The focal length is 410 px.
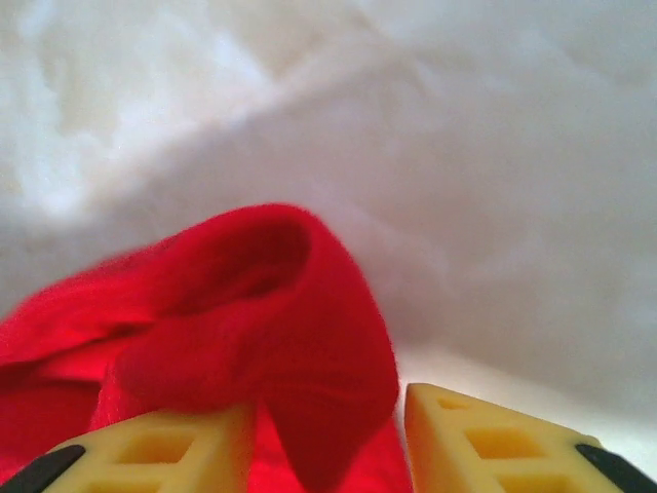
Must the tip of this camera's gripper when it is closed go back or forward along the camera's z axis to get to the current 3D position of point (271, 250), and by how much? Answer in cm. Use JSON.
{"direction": "forward", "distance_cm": 2.3}

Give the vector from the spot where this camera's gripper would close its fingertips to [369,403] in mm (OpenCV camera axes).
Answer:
(9, 1, 4)

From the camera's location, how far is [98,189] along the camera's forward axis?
146mm

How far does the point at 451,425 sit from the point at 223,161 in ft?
0.33

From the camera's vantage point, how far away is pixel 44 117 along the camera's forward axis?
15.3cm

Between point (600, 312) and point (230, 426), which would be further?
point (600, 312)

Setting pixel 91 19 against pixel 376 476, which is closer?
pixel 376 476

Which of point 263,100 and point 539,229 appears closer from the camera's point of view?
point 539,229

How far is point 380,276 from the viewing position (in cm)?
11.3

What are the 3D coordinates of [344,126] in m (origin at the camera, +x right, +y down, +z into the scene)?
(0.004, -0.035, 0.114)

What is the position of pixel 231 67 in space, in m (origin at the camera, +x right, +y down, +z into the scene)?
(-0.030, -0.057, 0.125)

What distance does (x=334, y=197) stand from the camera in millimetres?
116

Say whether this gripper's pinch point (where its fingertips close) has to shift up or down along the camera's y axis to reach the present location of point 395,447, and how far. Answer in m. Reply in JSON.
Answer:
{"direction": "down", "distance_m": 0.020}

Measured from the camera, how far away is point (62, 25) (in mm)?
147

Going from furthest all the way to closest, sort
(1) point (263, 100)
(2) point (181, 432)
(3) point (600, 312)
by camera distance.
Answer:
(1) point (263, 100)
(3) point (600, 312)
(2) point (181, 432)

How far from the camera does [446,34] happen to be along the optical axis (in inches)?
4.09

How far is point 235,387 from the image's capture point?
81 mm

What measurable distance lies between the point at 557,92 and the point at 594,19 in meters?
0.02

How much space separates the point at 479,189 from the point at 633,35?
4.7 cm

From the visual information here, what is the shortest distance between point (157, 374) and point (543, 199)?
9.7cm

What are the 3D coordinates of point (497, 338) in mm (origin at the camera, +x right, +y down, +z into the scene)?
(44, 23, 104)

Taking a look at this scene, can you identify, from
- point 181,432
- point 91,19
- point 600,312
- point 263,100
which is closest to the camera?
point 181,432

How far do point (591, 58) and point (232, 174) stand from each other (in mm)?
100

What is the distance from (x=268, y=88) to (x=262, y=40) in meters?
0.01

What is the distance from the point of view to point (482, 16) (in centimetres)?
10.1

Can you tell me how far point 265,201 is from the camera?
12.4cm

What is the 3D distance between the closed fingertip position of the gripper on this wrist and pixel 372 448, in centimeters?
3.2
